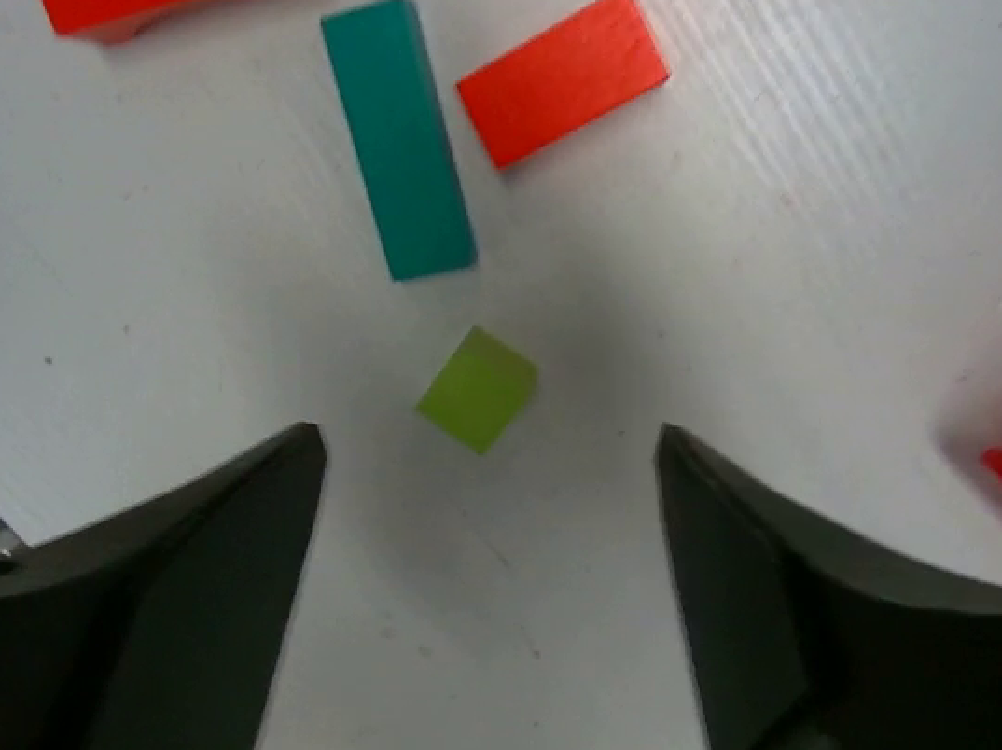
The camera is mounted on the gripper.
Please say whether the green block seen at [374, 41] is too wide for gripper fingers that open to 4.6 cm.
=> no
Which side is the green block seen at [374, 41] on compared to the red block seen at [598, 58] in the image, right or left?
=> left
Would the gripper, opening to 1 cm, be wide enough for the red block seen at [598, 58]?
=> no
